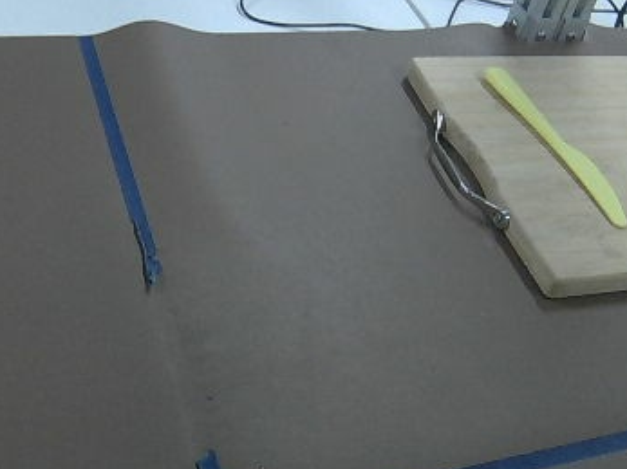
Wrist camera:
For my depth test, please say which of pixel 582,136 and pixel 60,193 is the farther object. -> Pixel 582,136
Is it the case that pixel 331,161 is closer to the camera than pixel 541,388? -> No
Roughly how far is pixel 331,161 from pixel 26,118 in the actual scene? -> 202 mm
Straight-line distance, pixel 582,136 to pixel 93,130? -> 349 mm
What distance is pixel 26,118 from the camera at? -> 545 mm
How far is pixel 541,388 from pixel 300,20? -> 561 mm
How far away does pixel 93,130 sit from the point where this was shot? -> 550 mm
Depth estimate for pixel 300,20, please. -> 907 mm
